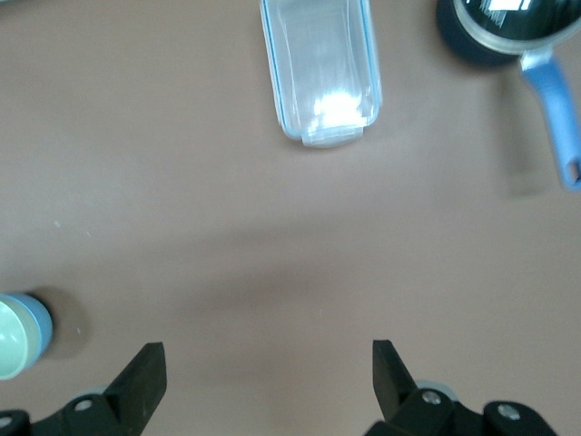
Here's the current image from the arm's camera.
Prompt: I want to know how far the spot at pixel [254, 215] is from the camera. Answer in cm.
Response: 56.6

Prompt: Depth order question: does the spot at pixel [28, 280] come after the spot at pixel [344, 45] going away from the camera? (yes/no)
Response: yes

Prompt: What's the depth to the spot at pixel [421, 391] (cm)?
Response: 10.8

